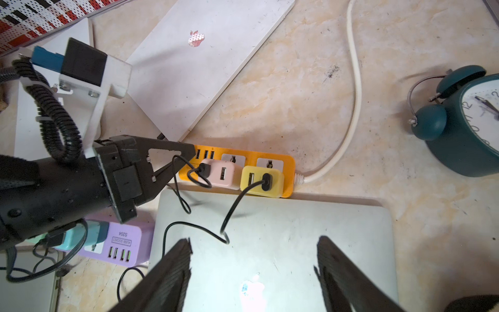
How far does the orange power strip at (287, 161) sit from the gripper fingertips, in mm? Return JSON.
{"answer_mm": 134}
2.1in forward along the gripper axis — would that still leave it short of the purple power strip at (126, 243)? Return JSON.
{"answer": true}
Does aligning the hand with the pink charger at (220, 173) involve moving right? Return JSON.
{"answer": false}
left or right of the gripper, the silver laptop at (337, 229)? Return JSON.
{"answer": "right"}
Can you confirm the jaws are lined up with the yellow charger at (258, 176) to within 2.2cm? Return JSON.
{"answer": true}
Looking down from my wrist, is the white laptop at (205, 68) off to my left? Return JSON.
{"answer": true}
